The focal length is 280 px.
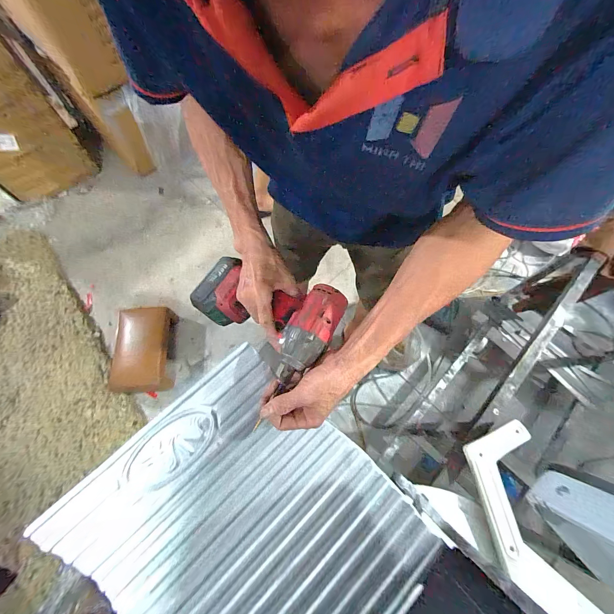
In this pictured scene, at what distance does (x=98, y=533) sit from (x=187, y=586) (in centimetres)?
13.8

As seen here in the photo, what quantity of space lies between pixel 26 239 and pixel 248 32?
6.746ft

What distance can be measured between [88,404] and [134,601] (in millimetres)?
1120

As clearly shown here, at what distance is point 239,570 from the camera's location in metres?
0.390

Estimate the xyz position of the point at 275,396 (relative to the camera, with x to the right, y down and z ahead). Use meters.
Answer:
(-0.042, 0.115, 0.363)

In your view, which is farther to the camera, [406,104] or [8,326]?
[8,326]

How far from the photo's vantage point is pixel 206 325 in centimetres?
143.6

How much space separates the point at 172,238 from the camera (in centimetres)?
157.9

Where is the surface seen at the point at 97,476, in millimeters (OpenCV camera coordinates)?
(-263, 212, 350)

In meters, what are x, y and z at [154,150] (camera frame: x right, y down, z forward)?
(-0.824, -0.843, 1.505)

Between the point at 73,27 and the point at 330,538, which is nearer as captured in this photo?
the point at 330,538

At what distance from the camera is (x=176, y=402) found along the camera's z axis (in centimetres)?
38.0

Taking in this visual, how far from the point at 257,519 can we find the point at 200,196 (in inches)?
65.79

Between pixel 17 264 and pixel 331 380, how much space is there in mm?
1914

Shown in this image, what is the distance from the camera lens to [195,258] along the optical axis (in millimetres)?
1544

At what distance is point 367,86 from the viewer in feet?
0.601

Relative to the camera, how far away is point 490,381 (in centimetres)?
125.9

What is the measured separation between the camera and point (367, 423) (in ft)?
3.941

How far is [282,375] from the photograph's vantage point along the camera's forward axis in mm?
370

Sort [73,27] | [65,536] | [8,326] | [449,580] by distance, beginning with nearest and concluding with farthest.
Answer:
[65,536]
[449,580]
[73,27]
[8,326]

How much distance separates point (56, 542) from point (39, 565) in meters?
1.121

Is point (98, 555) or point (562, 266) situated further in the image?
point (562, 266)

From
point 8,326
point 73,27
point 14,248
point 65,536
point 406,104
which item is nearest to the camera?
point 406,104
